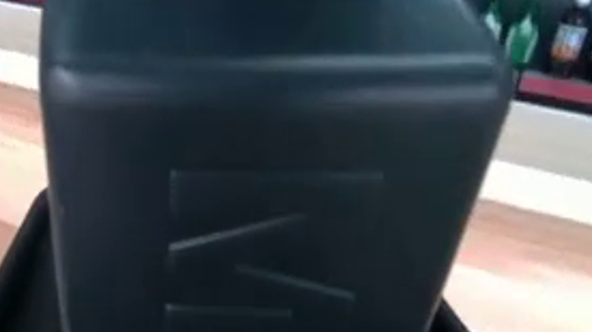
Of point (317,98) and point (7,93), the one with the larger depth is point (7,93).
The range from the camera to the black pump bottle @ (248,249) is 2.4 in.
The distance from the camera to point (463,298) comes out to 19.1 in.
When point (104,102) and point (554,76) are compared by camera distance, the farther is point (554,76).
The estimated depth of point (429,279) from the camera is 2.6 in.
